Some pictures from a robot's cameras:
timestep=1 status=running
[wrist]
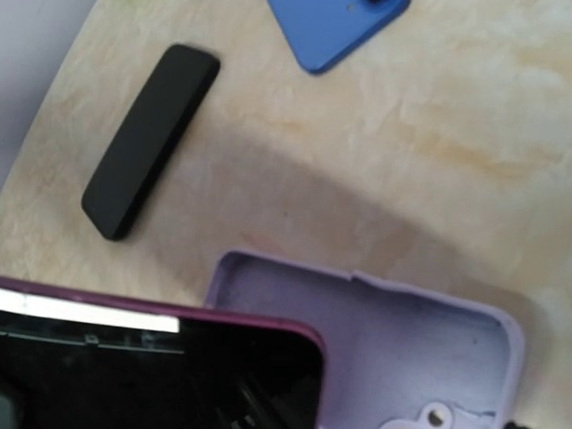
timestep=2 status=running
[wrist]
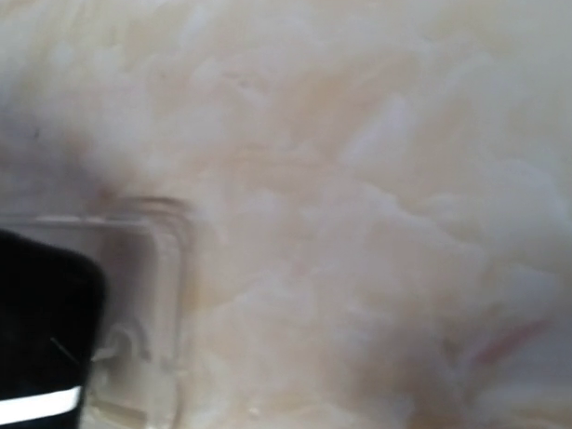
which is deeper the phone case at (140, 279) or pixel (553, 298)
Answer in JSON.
{"value": "phone case at (140, 279)"}
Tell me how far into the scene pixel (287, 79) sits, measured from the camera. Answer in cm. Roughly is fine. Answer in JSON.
{"value_cm": 14}
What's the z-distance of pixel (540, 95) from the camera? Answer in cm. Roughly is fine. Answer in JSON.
{"value_cm": 11}
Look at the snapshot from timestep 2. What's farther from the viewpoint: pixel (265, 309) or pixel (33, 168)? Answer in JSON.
{"value": "pixel (33, 168)"}
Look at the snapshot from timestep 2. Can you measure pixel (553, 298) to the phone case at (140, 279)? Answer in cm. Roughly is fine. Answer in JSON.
{"value_cm": 12}
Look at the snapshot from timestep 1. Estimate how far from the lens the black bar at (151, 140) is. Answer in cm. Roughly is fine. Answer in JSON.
{"value_cm": 32}
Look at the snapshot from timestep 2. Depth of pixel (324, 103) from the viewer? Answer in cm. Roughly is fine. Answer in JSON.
{"value_cm": 13}
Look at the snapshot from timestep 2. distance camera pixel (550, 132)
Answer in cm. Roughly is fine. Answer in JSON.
{"value_cm": 11}
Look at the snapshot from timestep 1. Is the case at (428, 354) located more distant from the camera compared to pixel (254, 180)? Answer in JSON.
{"value": false}
